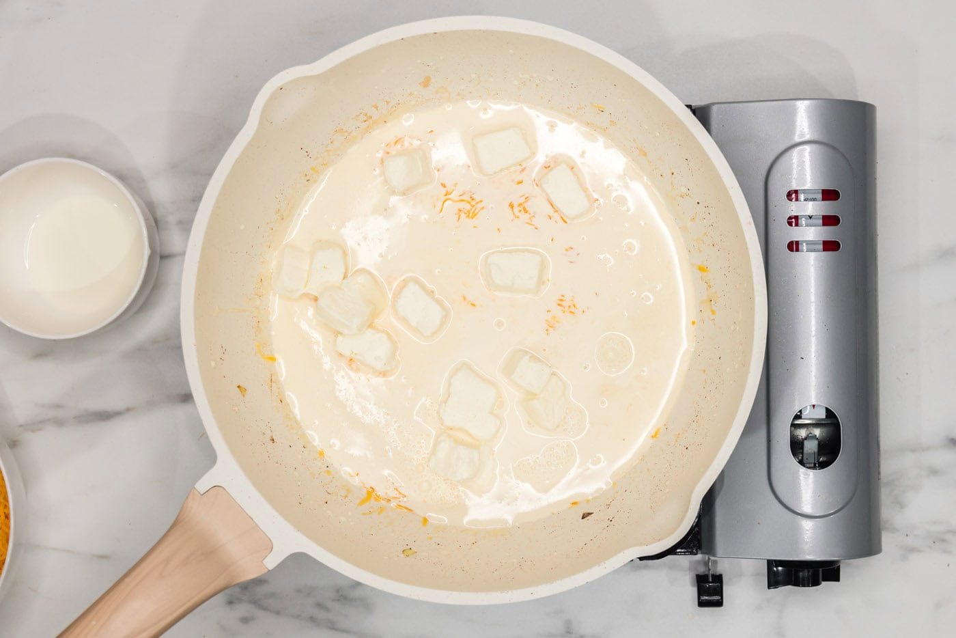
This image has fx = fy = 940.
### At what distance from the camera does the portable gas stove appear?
roughly 0.487 metres

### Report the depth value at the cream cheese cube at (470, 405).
roughly 0.525 metres

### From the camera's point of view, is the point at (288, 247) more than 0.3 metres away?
yep

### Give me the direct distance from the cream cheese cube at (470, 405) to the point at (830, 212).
roughly 0.216 metres

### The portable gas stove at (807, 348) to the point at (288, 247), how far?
roughly 0.286 metres

